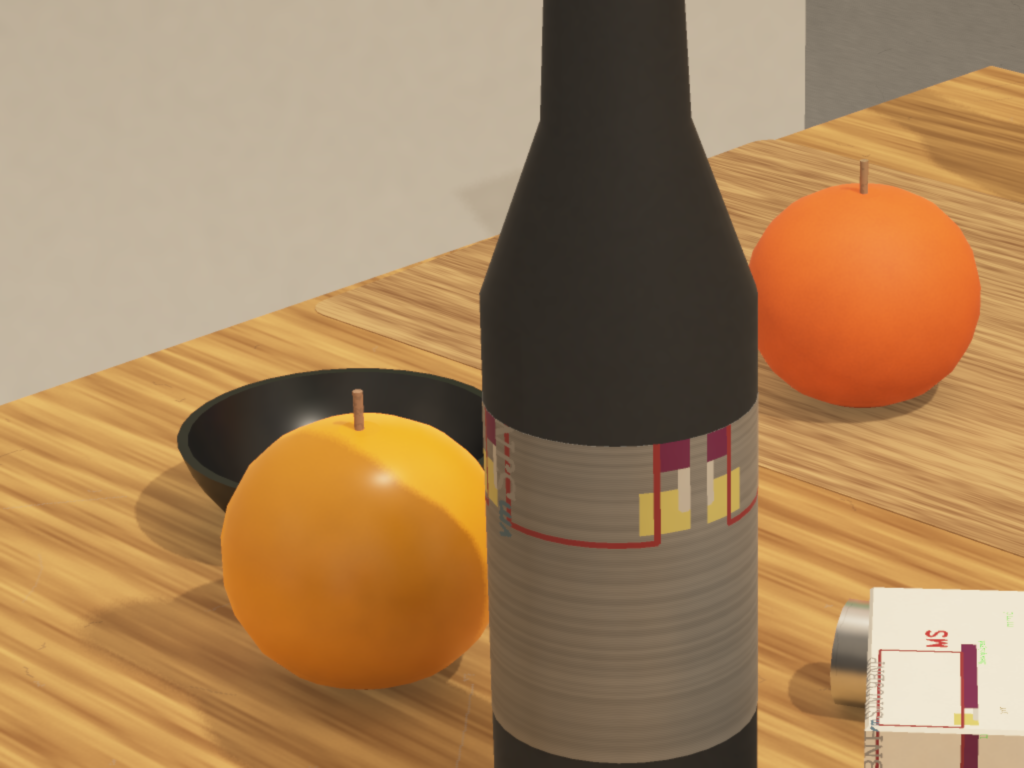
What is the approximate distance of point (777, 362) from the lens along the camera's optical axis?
3.293ft

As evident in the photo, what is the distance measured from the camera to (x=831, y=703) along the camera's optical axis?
2.770ft

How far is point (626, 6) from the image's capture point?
687mm

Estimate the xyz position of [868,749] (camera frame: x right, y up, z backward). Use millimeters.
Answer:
(72, -74, -684)

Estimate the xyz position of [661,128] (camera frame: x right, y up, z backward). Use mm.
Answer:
(31, 53, -699)

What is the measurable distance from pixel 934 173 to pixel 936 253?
23.7 centimetres

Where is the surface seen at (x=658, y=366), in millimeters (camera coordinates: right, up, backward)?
(30, 4, -701)

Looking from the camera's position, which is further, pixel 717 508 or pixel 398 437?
pixel 398 437

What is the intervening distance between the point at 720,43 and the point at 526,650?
3.462 m

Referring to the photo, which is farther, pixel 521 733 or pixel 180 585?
pixel 180 585

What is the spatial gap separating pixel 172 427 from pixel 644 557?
330 mm

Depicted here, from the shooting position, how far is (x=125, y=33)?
13.988 ft

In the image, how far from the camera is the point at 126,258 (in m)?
3.494

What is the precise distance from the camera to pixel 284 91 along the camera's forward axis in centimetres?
401.8

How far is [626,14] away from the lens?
27.08 inches

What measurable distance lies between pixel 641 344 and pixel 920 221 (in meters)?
0.311

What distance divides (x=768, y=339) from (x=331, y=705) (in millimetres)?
215

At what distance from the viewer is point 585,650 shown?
0.727 m

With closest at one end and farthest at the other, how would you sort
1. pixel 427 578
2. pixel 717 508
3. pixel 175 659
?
pixel 717 508 < pixel 427 578 < pixel 175 659

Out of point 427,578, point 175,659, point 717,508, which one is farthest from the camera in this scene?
point 175,659

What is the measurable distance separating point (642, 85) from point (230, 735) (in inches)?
8.97

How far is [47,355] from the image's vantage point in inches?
127.83
